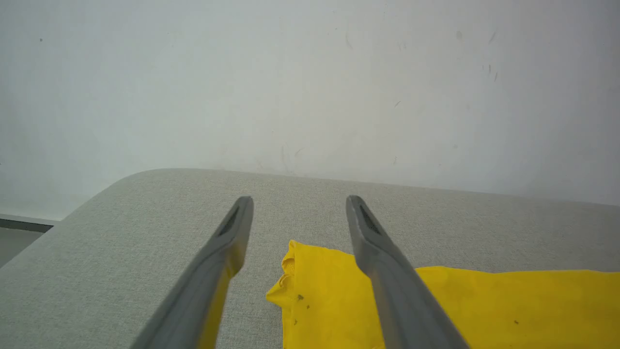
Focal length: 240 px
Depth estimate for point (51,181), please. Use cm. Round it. 69 centimetres
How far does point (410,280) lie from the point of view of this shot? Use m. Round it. 0.06 metres
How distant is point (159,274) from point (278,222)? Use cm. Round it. 14 centimetres
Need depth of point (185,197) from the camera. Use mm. 368 millimetres
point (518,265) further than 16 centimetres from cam yes
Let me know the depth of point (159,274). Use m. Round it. 0.24 metres
